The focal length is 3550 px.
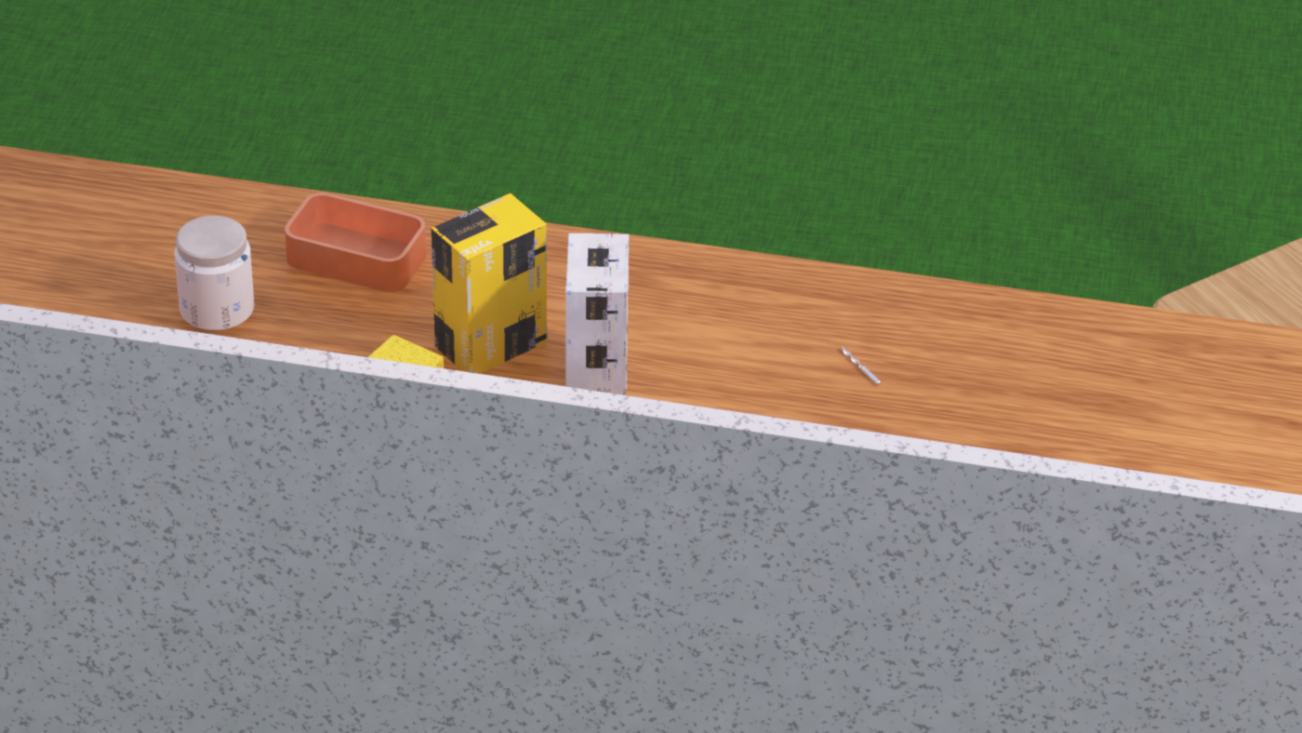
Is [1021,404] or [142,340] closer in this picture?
[142,340]

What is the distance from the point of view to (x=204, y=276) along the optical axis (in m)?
3.630

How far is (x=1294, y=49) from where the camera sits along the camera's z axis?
567.2 cm

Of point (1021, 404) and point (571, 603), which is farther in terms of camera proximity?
point (1021, 404)

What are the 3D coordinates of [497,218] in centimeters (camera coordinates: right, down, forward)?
(-15.5, -14.9, 358.0)

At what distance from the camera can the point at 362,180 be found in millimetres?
5373

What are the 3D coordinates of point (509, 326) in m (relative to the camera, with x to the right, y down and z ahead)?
(-0.145, -0.040, 3.624)

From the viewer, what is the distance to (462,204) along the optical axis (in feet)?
17.495

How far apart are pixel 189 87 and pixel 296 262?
185.4cm

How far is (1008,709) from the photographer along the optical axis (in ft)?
9.549

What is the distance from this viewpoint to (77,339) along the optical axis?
2864mm

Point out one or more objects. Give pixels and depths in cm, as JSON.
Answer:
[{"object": "tray", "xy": [355, 242], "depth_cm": 379.5}]

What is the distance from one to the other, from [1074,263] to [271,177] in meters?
1.215

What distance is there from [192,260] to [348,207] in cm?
23.0

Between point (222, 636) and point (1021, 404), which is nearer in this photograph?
point (222, 636)

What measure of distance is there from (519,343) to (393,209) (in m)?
0.237

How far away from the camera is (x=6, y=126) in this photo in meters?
5.465

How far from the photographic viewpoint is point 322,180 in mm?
5372
